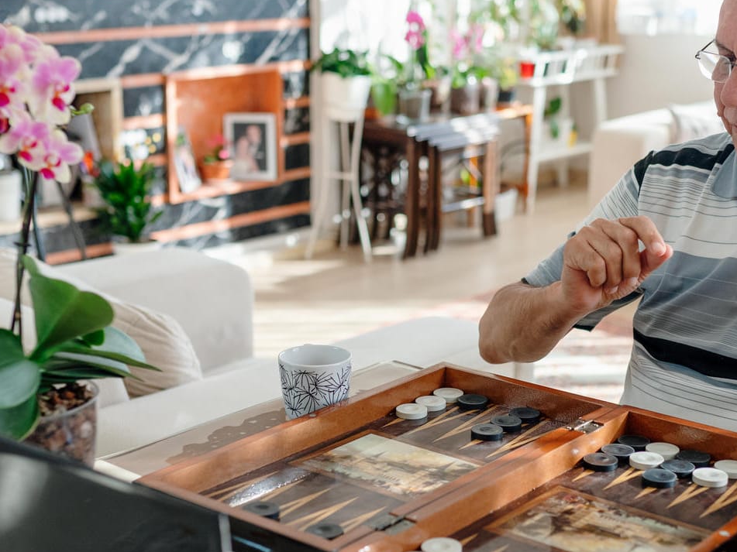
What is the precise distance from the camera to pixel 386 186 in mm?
5150

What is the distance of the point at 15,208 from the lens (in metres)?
4.27

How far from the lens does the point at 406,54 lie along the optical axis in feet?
17.7

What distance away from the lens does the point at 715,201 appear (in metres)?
1.70

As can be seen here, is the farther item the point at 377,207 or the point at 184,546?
the point at 377,207

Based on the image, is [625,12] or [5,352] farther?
[625,12]

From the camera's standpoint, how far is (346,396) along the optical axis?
55.7 inches

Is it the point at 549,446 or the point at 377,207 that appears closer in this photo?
the point at 549,446

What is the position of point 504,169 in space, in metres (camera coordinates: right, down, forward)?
(0.68, -0.54, 6.22)

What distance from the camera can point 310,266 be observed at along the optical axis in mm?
4910

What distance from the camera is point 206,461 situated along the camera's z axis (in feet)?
3.92

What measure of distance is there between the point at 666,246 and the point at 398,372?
0.40 metres

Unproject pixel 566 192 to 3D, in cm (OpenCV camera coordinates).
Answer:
(102, -43, 635)

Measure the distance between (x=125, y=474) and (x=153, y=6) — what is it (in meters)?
3.38

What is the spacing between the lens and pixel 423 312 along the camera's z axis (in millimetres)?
4220

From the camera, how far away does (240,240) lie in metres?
4.92

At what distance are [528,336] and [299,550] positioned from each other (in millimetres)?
682

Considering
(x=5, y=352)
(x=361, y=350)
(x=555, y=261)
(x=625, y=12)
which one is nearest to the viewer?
(x=5, y=352)

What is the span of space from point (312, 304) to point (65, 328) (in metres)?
3.25

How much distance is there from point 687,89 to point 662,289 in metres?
4.69

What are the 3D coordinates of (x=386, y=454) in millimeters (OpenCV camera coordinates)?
(18, 184, 1269)

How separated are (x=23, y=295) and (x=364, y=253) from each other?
9.25 feet

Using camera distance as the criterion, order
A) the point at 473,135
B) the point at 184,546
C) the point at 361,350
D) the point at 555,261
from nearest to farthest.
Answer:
the point at 184,546, the point at 555,261, the point at 361,350, the point at 473,135
